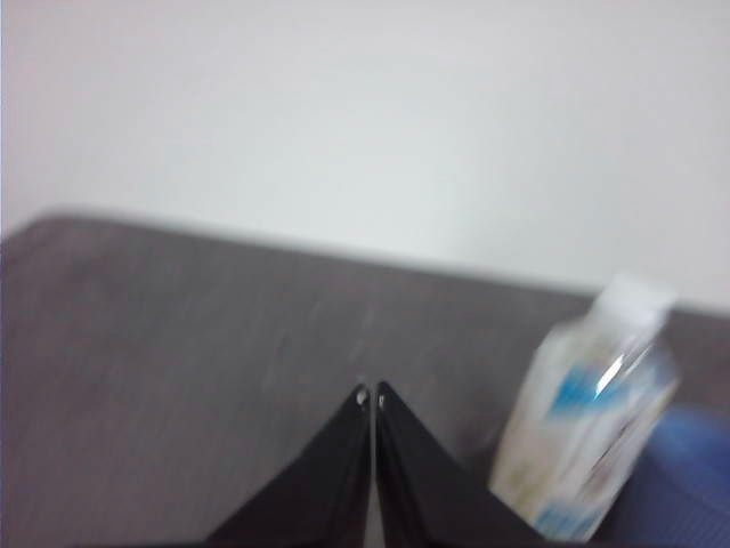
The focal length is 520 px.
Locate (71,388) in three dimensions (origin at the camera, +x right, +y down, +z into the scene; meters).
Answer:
(-0.250, 0.094, 0.431)

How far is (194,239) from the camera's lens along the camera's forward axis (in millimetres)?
757

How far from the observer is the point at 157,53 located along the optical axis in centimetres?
65.4

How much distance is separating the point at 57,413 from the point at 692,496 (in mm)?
438

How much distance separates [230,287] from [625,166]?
0.581 m

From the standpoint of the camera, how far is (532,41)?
0.674 m

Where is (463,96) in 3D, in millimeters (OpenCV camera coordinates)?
(121, -240, 699)

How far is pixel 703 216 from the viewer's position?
0.801 m

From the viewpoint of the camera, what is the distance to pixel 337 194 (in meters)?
0.749

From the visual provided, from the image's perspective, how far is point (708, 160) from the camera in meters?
0.760

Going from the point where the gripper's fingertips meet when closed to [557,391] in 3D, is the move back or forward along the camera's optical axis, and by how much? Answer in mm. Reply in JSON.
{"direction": "forward", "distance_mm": 120}

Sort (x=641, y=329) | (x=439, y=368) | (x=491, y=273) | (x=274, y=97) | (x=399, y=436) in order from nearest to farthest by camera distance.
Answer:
1. (x=399, y=436)
2. (x=641, y=329)
3. (x=439, y=368)
4. (x=274, y=97)
5. (x=491, y=273)

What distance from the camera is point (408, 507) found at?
75 millimetres

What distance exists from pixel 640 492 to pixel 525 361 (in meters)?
0.301

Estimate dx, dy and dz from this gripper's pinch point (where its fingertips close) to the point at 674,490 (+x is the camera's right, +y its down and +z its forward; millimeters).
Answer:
(168, 92, 169)

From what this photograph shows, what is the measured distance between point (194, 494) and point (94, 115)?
0.539 meters

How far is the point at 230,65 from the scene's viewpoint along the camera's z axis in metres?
0.664

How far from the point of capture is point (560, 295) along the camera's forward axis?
824 mm

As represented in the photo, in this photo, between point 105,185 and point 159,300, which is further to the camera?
point 105,185

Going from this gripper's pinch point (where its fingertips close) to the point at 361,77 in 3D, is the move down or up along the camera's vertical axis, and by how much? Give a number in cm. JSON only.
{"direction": "up", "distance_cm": 28.9}

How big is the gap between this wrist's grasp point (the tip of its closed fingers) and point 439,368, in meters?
0.453

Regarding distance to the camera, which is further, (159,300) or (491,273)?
(491,273)

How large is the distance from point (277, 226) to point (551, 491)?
0.590 metres

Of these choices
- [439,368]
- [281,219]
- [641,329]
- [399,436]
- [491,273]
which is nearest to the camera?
[399,436]

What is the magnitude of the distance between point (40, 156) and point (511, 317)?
2.214ft

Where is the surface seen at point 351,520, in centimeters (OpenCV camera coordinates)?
(-0.4, 4.3, 9.1)

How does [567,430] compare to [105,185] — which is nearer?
[567,430]
